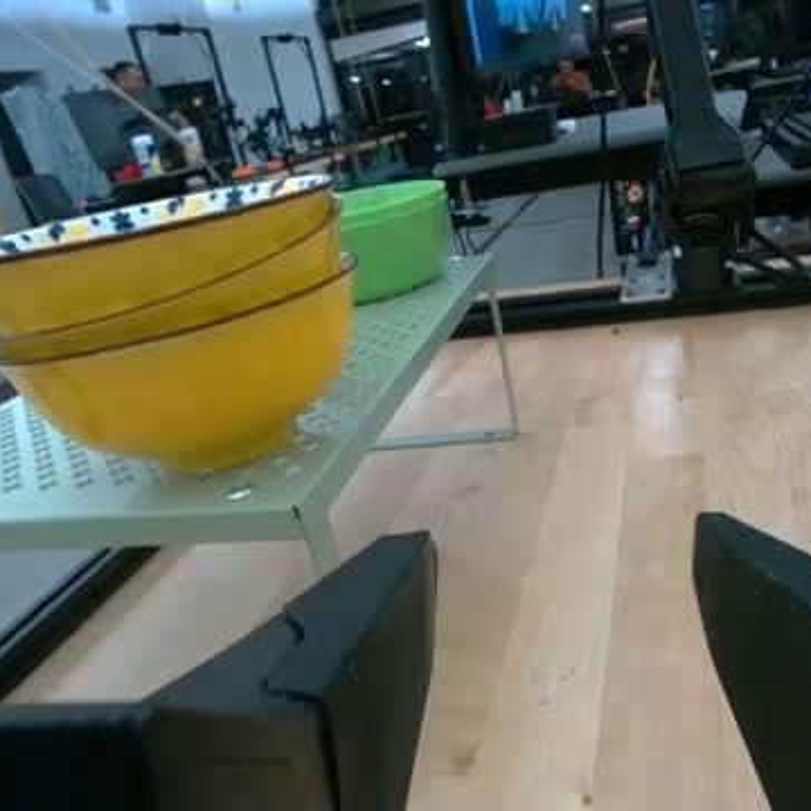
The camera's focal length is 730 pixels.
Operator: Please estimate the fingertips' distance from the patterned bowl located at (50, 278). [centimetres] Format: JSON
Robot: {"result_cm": 15.1}
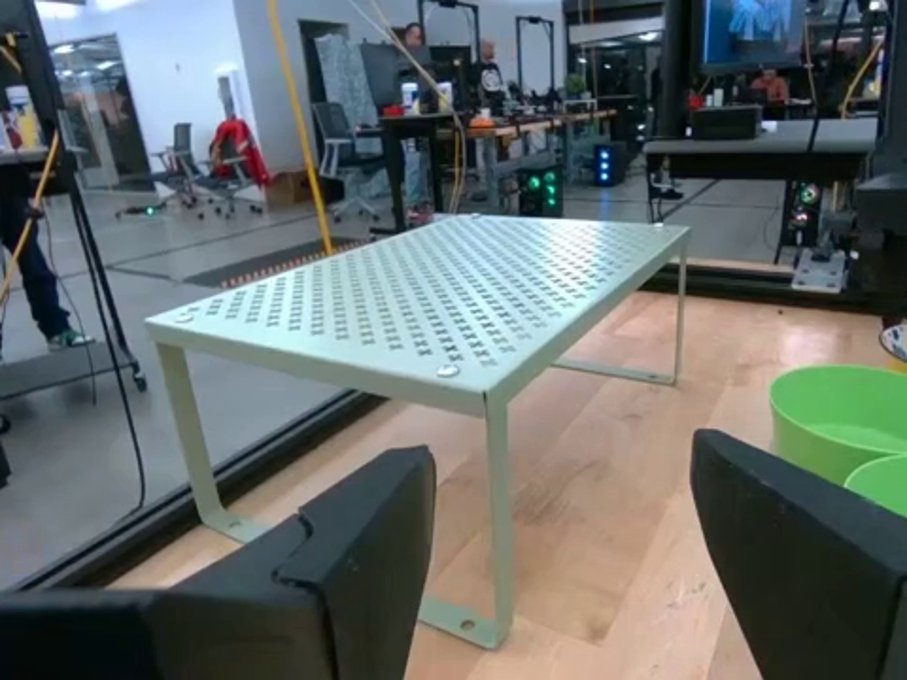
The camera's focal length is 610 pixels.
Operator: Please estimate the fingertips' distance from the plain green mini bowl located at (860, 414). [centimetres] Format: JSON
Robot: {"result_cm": 41.0}
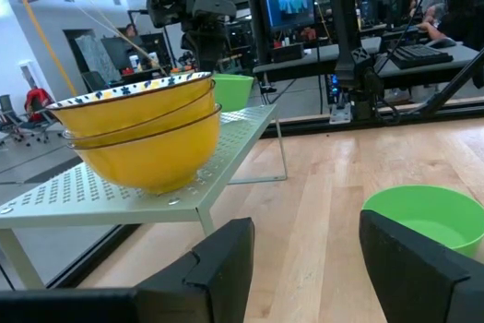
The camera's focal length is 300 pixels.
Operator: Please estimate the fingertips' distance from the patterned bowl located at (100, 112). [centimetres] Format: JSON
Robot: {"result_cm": 14.9}
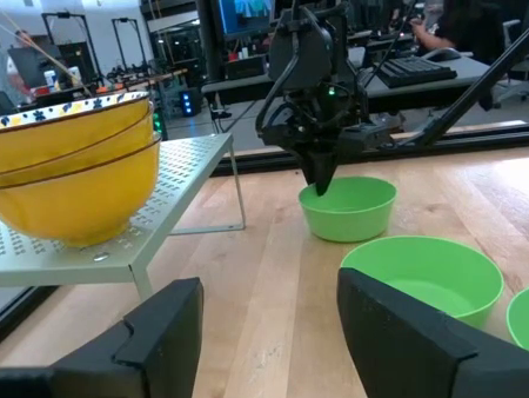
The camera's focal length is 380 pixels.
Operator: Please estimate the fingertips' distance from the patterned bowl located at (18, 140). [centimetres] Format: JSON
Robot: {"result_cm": 14.5}
